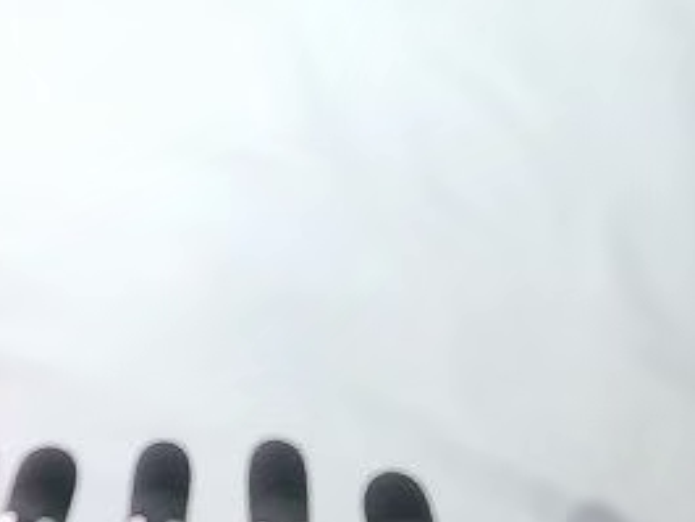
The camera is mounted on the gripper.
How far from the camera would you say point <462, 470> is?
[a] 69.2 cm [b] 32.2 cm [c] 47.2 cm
b

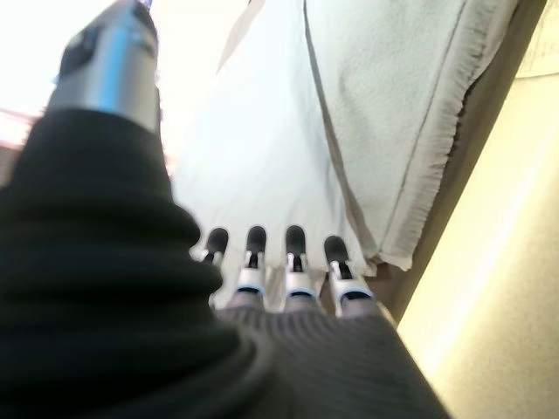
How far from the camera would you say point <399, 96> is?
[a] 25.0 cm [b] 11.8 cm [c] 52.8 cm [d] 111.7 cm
c

